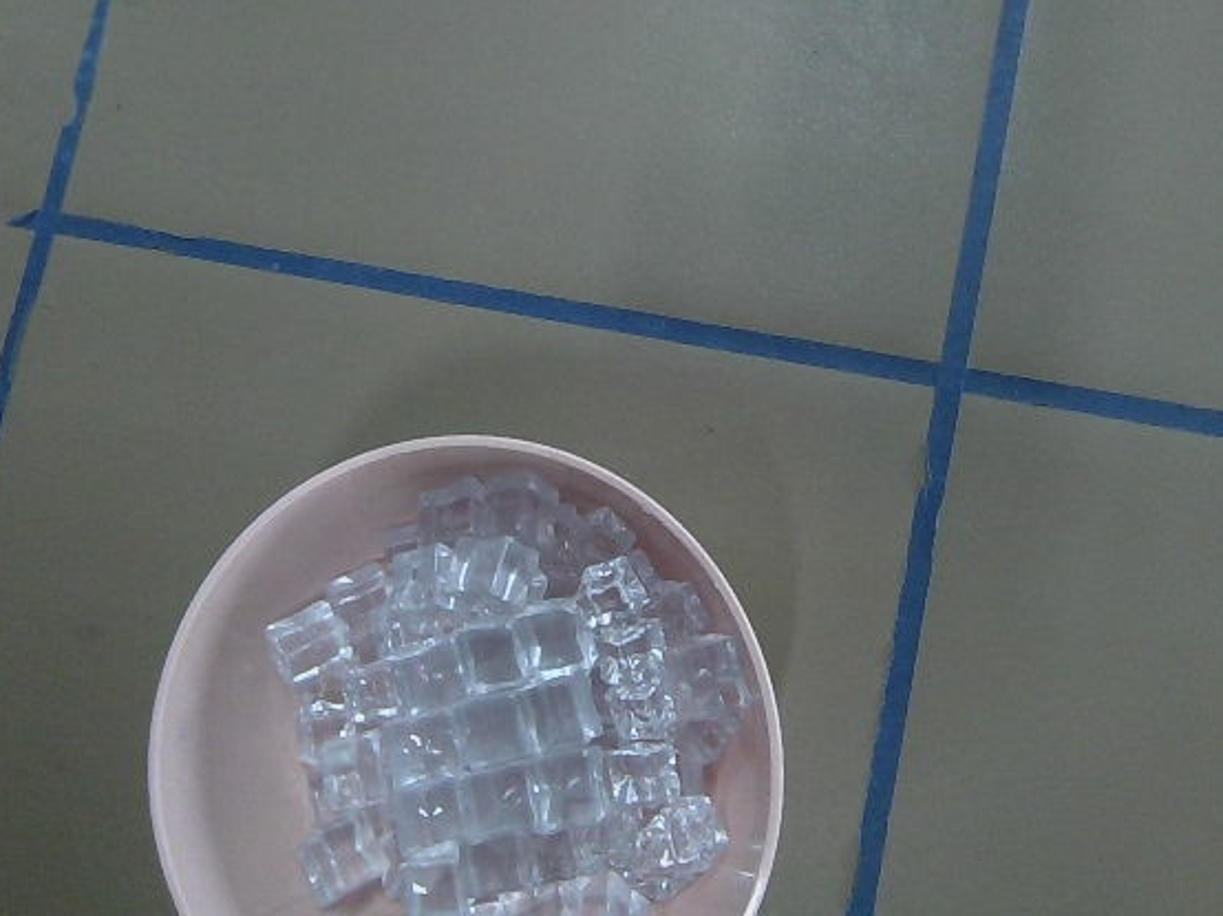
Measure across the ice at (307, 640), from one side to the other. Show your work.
True size ≈ 2.0 cm
Opposite edges: (296, 615), (319, 664)
Apparent size = √((319 - 296)² + (664 - 615)²) = 54 px
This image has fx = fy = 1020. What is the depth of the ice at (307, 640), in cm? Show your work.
Distance from the camera = focal length · true size / apparent size = 1020 · 2.0 / 54 = 37.8 cm
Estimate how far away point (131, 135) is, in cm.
46.4
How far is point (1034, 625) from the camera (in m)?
0.391
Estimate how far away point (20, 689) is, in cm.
43.7
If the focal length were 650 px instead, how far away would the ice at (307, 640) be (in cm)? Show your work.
Distance from the camera = focal length · true size / apparent size = 650 · 2.0 / 54 = 24.1 cm
